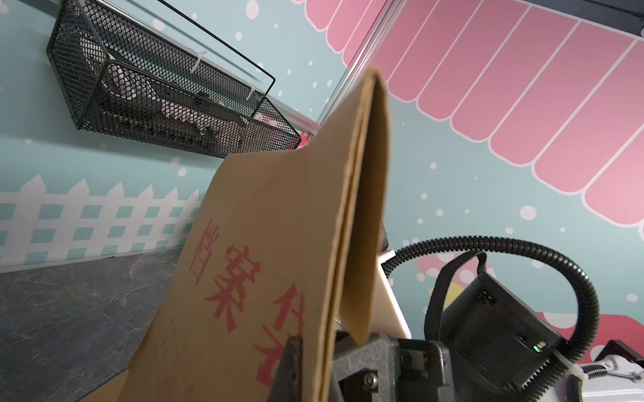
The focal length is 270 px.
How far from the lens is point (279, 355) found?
0.318 feet

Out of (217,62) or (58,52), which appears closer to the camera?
(58,52)

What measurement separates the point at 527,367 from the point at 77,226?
677 mm

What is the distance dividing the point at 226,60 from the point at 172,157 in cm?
22.3

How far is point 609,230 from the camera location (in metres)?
0.603

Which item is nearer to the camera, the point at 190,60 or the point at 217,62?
the point at 190,60

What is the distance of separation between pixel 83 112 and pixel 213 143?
17.1 cm

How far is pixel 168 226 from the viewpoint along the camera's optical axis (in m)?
0.665

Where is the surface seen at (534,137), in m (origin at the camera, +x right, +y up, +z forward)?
(0.488, 0.137, 0.663)

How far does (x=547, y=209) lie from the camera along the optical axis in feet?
2.128

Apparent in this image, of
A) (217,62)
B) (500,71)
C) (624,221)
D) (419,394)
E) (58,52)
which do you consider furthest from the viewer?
(500,71)

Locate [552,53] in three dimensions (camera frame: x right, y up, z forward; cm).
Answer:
(52.2, 31.7, 65.5)

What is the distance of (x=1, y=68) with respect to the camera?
0.313 meters

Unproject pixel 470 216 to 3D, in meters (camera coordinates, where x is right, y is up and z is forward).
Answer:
(0.373, -0.038, 0.716)

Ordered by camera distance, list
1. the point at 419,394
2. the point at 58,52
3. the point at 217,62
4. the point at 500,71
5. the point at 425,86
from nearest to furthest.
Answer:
the point at 419,394, the point at 58,52, the point at 217,62, the point at 500,71, the point at 425,86

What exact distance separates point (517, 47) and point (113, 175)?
0.938 meters

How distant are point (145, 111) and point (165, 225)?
42.0 centimetres

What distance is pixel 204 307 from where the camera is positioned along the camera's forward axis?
143 millimetres

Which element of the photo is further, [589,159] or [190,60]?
[589,159]

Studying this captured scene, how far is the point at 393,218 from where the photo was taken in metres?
0.802

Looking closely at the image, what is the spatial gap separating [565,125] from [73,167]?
0.987m

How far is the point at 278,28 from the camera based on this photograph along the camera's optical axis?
1.963 feet

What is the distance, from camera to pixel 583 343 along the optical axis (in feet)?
0.543
